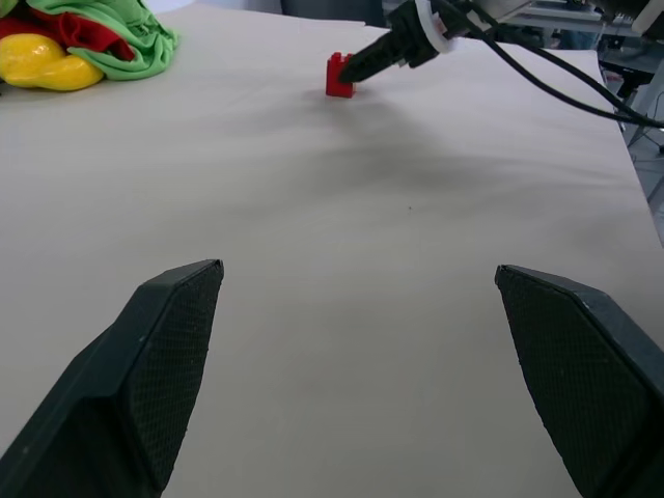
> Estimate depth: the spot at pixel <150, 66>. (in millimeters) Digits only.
512
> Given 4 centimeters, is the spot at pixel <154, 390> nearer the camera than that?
No.
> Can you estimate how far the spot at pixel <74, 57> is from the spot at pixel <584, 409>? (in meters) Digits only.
0.578
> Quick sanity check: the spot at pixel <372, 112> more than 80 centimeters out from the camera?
No.
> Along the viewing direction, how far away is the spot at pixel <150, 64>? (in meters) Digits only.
0.514
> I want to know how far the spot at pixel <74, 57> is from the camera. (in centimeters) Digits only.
46.3
